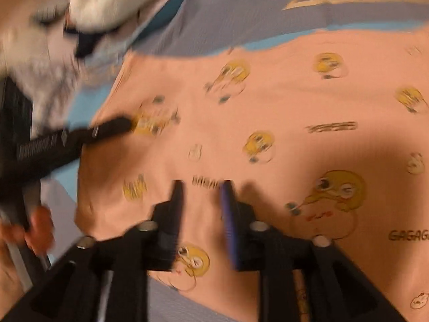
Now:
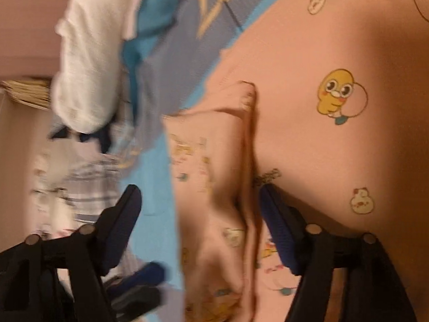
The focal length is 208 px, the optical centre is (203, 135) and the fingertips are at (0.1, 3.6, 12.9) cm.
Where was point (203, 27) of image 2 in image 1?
[293, 5]
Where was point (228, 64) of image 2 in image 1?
[318, 39]
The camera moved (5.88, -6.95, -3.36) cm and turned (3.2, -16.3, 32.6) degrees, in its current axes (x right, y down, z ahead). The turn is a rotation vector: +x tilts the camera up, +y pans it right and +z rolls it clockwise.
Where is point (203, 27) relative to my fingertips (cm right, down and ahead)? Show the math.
Match in image 1: (293, 5)
Lens distortion: too large to triangulate
Depth by eye ≈ 21.7 cm
Right of the camera ≈ 0.0 cm
Down from the camera ≈ -12.5 cm
From the fingertips = (right, down, depth) - fingertips = (0.0, -12.5, 21.7) - (0.1, 3.6, 12.9) = (-0.1, -16.1, 8.8) cm
Between the fingers? no
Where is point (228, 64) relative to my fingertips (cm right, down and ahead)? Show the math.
Match in image 1: (318, 39)
Lens distortion: too large to triangulate
Depth by eye ≈ 15.8 cm
Right of the camera ≈ 2.0 cm
Down from the camera ≈ -5.7 cm
From the fingertips = (right, down, depth) - fingertips = (2.0, -5.7, 15.8) - (0.1, 3.6, 12.9) = (1.9, -9.3, 2.9) cm
Between the fingers? no
